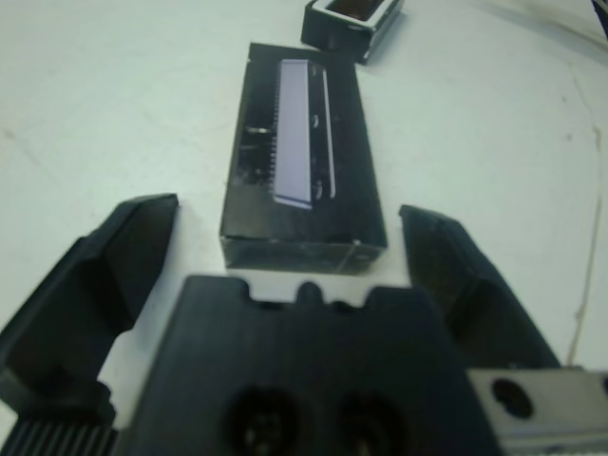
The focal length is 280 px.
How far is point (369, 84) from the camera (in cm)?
18.0
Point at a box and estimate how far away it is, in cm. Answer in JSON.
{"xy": [302, 211], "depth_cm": 9.8}
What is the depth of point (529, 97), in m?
0.191
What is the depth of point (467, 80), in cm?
19.4
